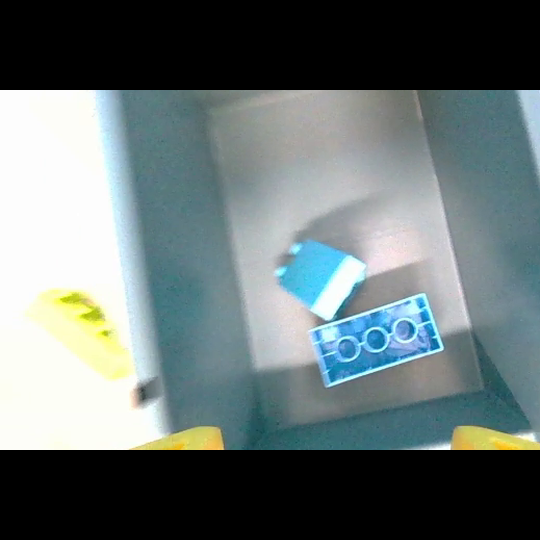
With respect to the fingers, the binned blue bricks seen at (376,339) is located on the right.
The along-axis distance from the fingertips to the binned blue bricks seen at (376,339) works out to 4.6 inches.
